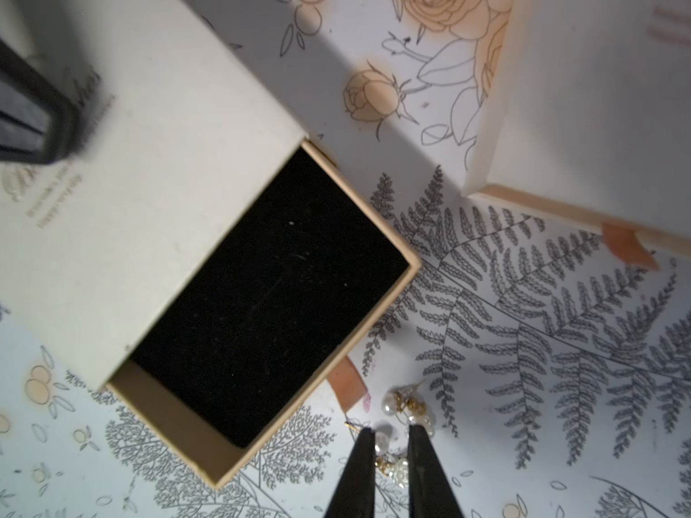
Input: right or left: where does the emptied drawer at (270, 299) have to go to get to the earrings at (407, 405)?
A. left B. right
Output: B
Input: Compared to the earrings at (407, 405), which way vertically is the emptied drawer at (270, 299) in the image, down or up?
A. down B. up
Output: B
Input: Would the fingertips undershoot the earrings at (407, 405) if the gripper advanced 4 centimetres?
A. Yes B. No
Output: B
